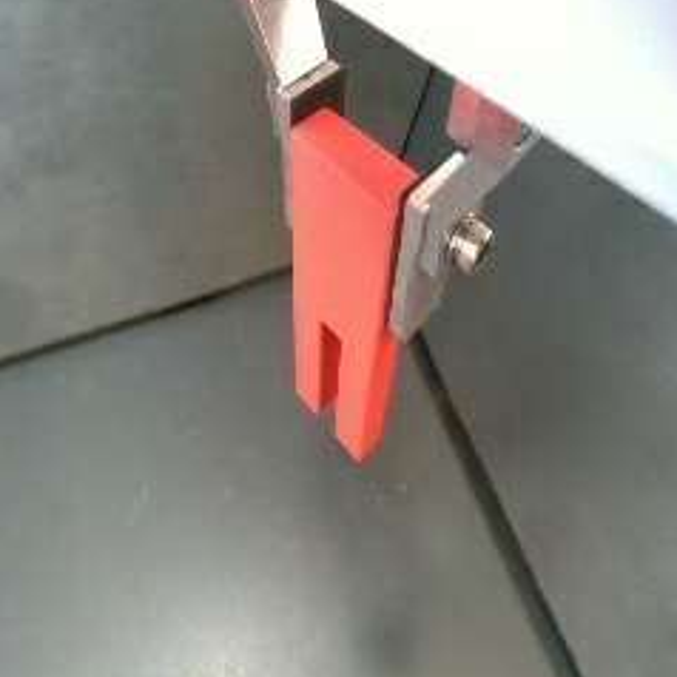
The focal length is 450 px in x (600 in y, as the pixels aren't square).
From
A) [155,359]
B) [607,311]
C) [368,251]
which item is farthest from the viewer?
[155,359]

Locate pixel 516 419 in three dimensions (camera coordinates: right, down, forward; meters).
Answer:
(0.091, 0.031, 0.230)

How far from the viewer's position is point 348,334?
15.3 cm

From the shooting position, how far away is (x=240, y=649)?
20.3 centimetres

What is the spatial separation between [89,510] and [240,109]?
0.641 feet

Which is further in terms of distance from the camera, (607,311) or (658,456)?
(607,311)

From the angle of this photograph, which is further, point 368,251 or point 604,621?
point 604,621

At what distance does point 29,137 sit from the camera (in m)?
0.250

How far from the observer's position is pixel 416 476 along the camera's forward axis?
245mm

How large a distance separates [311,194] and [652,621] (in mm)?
187

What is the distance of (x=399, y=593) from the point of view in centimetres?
21.7

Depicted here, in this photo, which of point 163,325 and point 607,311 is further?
point 163,325

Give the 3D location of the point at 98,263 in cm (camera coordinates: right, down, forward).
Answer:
(-14.7, -3.5, 26.9)

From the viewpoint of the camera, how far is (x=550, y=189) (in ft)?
0.792

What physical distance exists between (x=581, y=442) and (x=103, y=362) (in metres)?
0.268

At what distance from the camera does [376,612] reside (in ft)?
0.697

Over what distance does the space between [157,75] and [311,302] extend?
0.178 metres

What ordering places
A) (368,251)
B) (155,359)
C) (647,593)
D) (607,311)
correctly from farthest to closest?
(155,359)
(607,311)
(647,593)
(368,251)

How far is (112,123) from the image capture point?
0.260 m

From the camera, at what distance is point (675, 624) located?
17.7cm

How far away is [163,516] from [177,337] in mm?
89

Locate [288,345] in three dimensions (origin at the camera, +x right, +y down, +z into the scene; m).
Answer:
(-0.032, 0.003, 0.283)

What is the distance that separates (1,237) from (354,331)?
0.229 meters
